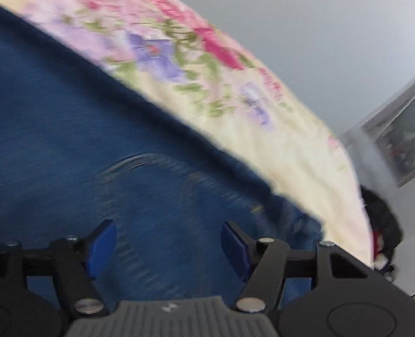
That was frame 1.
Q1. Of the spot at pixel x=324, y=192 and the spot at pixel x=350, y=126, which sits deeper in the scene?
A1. the spot at pixel x=350, y=126

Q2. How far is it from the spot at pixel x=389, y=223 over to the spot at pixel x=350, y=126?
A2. 0.777 m

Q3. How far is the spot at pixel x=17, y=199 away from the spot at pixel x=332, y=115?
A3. 1.920 m

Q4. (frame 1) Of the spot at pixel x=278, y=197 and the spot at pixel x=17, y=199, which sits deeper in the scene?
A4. the spot at pixel x=278, y=197

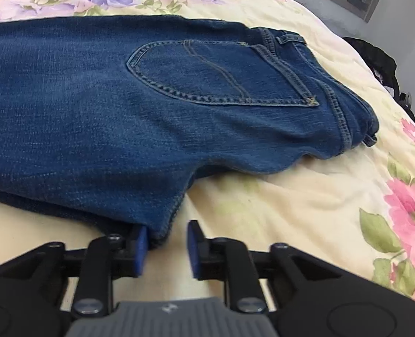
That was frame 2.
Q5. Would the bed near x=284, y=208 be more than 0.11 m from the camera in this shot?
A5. yep

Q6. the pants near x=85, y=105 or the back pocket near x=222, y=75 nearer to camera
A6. the pants

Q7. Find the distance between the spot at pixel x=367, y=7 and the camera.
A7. 1.757 m

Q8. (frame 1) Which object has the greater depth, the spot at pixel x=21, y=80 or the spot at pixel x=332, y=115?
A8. the spot at pixel x=332, y=115

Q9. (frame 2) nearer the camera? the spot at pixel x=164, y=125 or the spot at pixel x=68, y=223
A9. the spot at pixel x=68, y=223

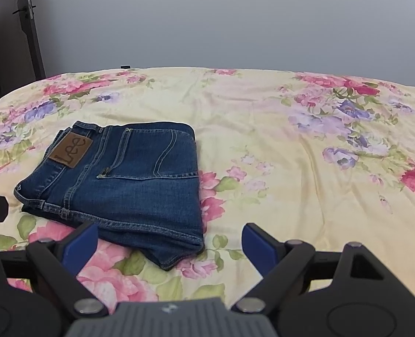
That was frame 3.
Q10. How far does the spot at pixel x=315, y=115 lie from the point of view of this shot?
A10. 0.575 m

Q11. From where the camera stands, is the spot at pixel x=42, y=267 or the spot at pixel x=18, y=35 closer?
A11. the spot at pixel x=42, y=267

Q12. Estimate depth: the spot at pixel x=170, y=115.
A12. 0.582 m

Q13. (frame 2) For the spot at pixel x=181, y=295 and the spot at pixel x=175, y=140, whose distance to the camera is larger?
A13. the spot at pixel x=175, y=140

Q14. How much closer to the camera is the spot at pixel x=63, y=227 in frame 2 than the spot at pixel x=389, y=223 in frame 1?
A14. 1.545 m

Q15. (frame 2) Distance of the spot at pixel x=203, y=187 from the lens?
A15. 0.199 m

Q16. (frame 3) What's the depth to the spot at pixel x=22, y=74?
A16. 1.879 m

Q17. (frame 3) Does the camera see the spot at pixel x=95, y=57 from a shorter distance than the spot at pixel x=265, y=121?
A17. nope

